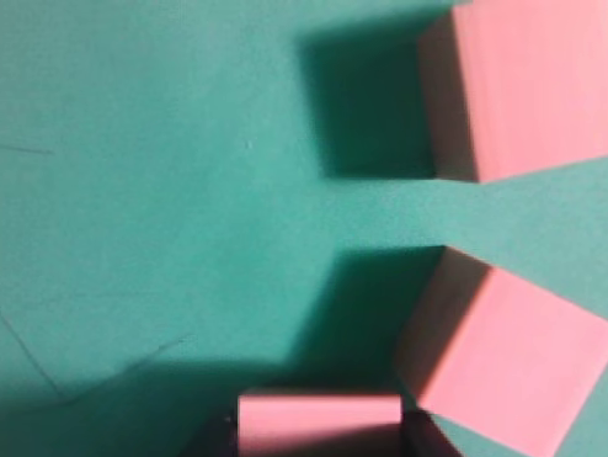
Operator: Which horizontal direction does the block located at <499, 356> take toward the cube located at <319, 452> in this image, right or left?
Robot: Left.
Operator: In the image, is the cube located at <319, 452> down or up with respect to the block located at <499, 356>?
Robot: Down.
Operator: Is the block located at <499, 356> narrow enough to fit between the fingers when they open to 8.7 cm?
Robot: Yes.
